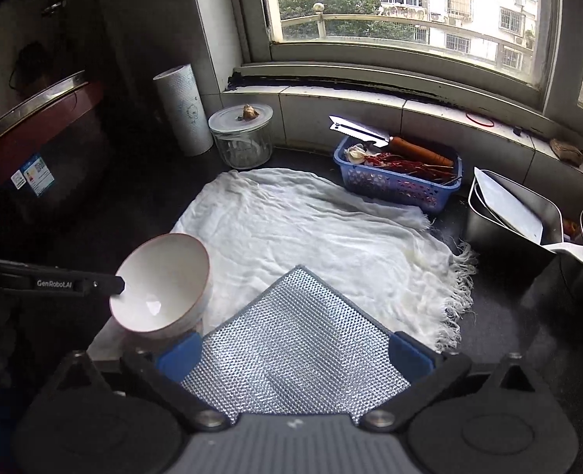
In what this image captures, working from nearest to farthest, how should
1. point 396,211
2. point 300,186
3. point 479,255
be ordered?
1. point 479,255
2. point 396,211
3. point 300,186

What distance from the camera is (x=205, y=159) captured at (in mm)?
521

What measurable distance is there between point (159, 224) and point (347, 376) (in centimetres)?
33.7

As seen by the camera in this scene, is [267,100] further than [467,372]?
Yes

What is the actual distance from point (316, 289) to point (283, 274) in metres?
0.041

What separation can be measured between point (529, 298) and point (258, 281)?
1.042ft

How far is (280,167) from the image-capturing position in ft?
1.506

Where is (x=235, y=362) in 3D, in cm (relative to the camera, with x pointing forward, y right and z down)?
(24.8, -5.3, 11.6)

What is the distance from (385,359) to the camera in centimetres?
23.3

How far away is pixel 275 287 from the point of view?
0.989 ft

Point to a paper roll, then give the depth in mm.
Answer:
[183,110], 467 mm

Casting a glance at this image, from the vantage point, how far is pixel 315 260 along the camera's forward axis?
0.319 m

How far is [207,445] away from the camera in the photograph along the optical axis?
0.138 ft

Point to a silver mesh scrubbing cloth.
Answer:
(296, 358)

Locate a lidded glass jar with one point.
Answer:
(241,140)

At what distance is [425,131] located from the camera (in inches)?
14.37

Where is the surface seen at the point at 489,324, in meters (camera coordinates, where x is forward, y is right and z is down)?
(0.236, 0.204, 0.085)

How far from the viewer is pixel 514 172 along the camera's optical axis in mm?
316

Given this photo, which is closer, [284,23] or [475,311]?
[475,311]

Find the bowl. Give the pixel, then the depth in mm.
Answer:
[160, 284], 279 mm

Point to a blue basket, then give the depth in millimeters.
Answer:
(397, 180), 333 millimeters

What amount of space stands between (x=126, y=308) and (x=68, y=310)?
172 mm
